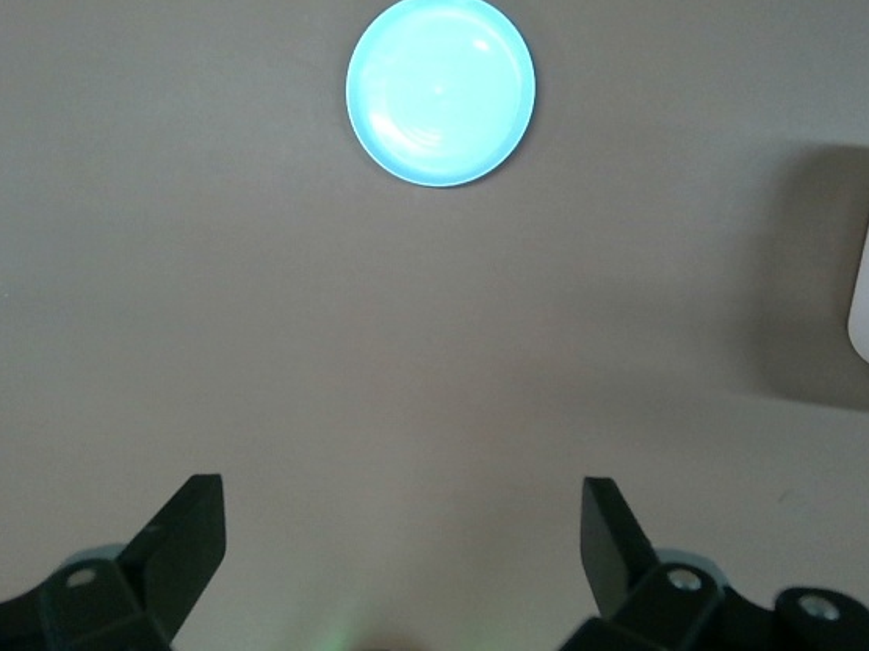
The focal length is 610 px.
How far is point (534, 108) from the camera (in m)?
0.600
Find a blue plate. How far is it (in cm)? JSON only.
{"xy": [439, 88], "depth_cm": 60.0}
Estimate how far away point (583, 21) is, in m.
0.585
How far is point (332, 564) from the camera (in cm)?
68.9
